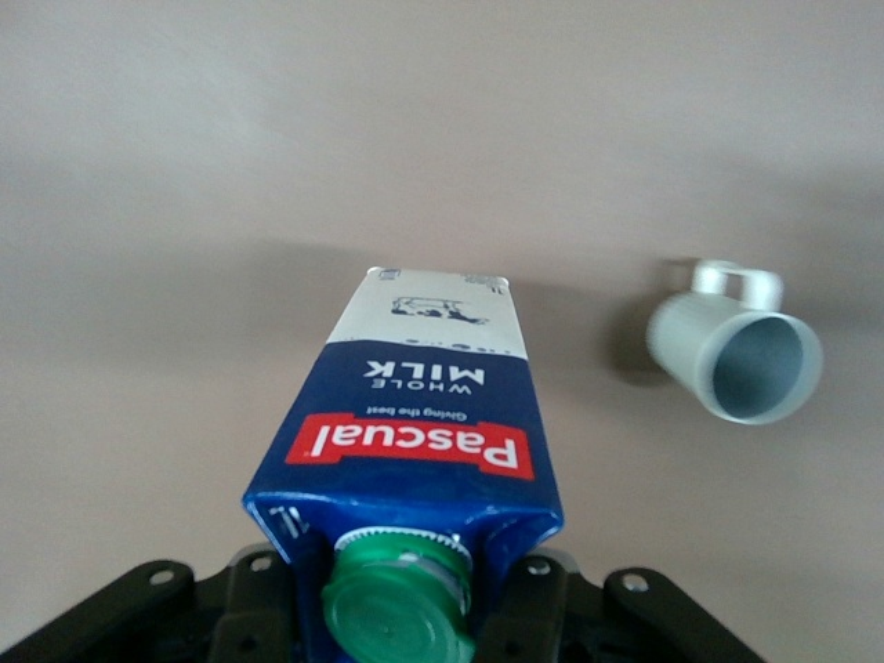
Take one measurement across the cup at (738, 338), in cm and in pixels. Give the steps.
True size ≈ 12.2 cm
Opposite edges: (687, 291), (806, 401)
Apparent size = √((806 − 687)² + (401 − 291)²) = 162 px
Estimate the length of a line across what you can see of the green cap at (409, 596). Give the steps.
True size ≈ 3.0 cm
Opposite edges: (322, 596), (468, 596)
Apparent size = 468 − 322 = 146 px
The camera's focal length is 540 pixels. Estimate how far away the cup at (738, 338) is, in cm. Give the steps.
Distance from the camera = focal length × true size ÷ apparent size = 540 × 12.2 ÷ 162 = 40.7 cm
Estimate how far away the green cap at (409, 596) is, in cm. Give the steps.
Distance from the camera = focal length × true size ÷ apparent size = 540 × 3.0 ÷ 146 = 11.1 cm
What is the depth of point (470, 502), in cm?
10.9
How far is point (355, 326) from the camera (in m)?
0.180
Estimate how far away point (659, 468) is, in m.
0.506
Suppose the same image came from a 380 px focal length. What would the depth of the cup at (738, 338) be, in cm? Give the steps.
Distance from the camera = focal length × true size ÷ apparent size = 380 × 12.2 ÷ 162 = 28.6 cm
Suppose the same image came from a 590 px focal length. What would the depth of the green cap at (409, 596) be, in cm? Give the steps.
Distance from the camera = focal length × true size ÷ apparent size = 590 × 3.0 ÷ 146 = 12.1 cm
